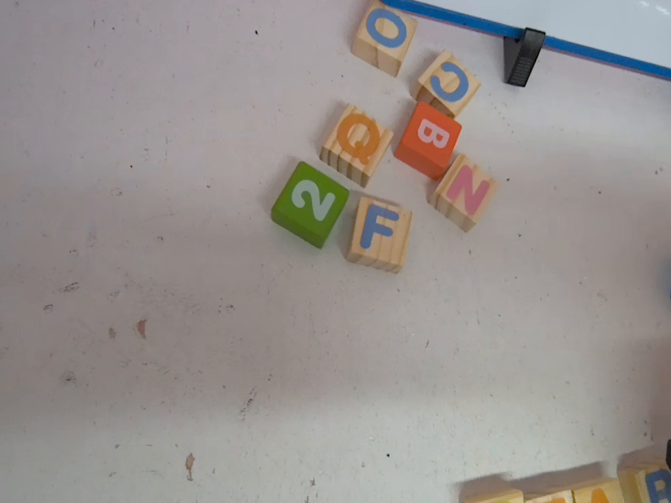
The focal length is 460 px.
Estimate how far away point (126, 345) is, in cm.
21.2
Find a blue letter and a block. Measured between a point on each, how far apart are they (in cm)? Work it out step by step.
Blue letter: pixel (376, 210), depth: about 24.3 cm
Block: pixel (431, 136), depth: about 26.1 cm
Gap across the image: about 5.3 cm
Depth gap = 26.1 - 24.3 = 1.8 cm
Distance = sqrt(gap across the image^2 + depth gap^2) = sqrt(5.3^2 + 1.8^2) = 5.6 cm
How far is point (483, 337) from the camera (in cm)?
26.3
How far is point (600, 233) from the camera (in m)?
0.300
